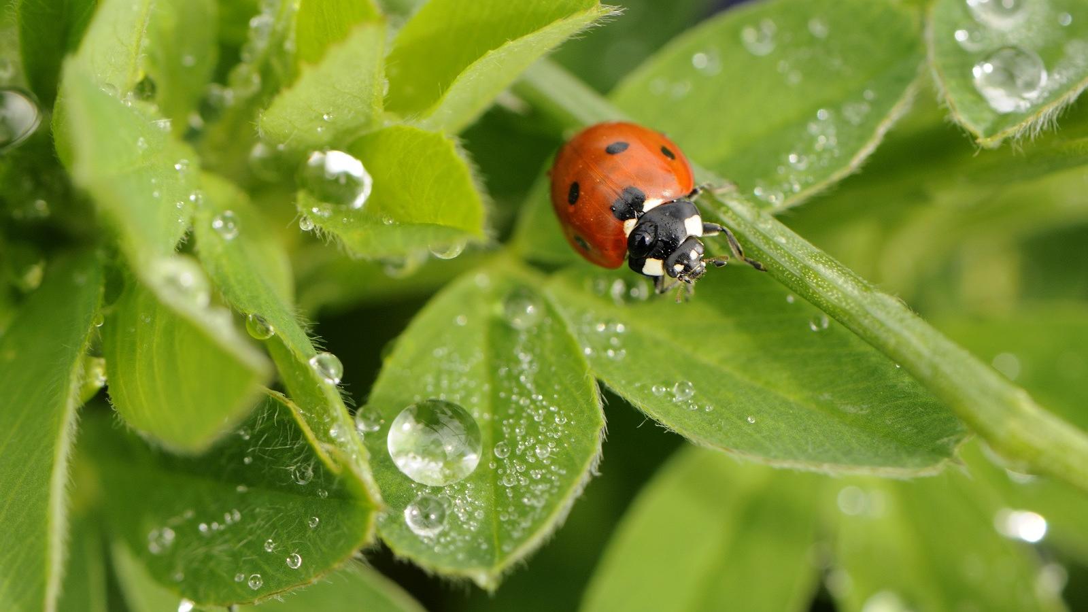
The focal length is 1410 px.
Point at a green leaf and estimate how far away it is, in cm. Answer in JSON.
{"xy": [756, 374], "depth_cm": 5.7}
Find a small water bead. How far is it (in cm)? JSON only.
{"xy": [434, 442], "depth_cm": 5.3}
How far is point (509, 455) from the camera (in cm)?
5.3
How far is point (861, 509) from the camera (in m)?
0.07
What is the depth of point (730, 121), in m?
0.06
